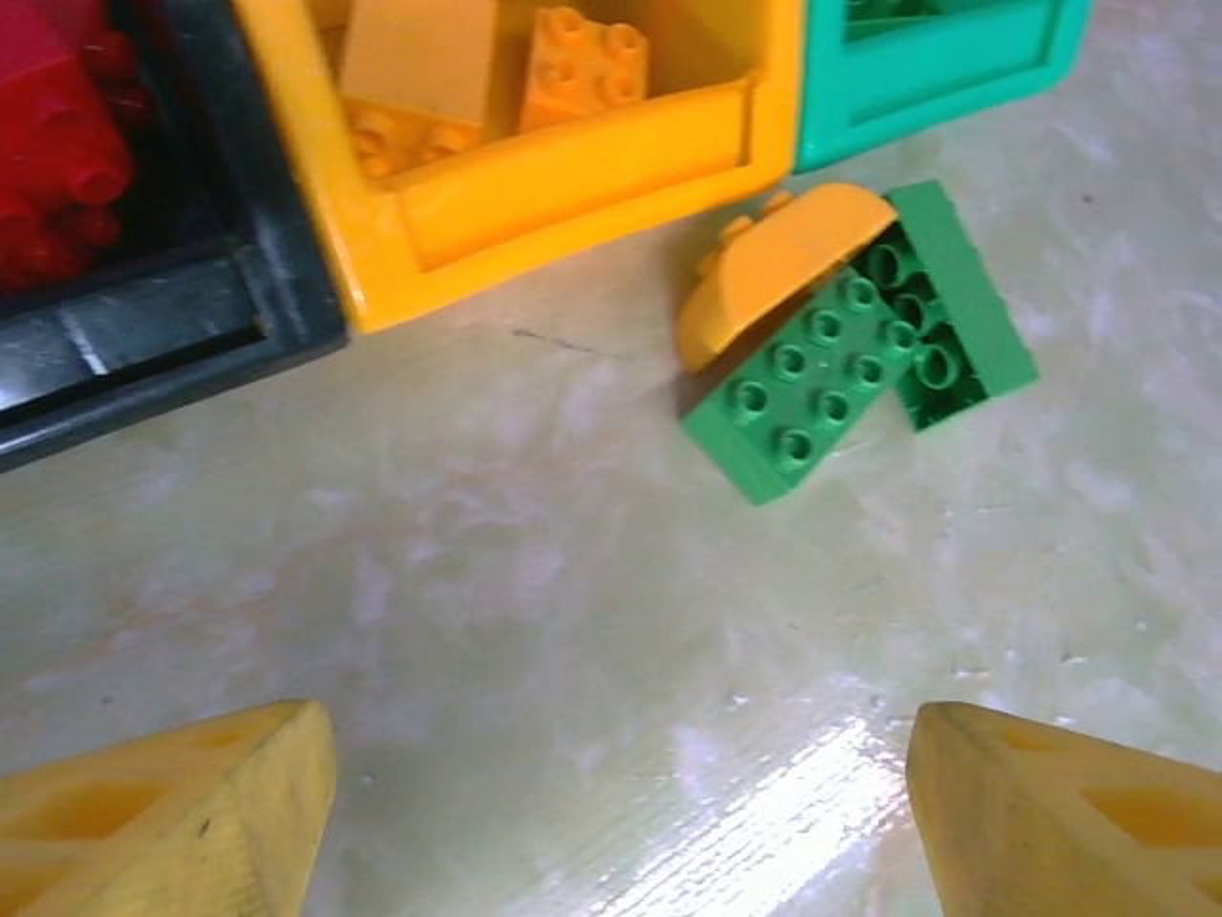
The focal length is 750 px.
Prompt: Jaw opening for the orange-yellow brick? Reply in plain English.
Response: To fit around the orange-yellow brick, the fingers should spread 2.4 cm.

Prompt: Say the depth of the orange-yellow bin at (554, 182). Reply in plain English.
Response: From the viewpoint of this photo, the orange-yellow bin at (554, 182) is 16.2 cm away.

Prompt: Range to the orange-yellow brick? Reply in plain English.
Response: The camera sees the orange-yellow brick at a depth of 18.5 cm.

Prompt: Which has the larger depth value, the pale marbled counter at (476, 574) or the black bin at (172, 325)? Reply in plain English.
Response: Of the two, the pale marbled counter and the black bin at (172, 325), the farther is the pale marbled counter.

Prompt: Estimate how far the orange-yellow brick at (774, 268) lies from the black bin at (172, 325) in the physical scene. Reply in plain English.
Response: The orange-yellow brick lies at a distance from the black bin at (172, 325) of about 13.2 cm.

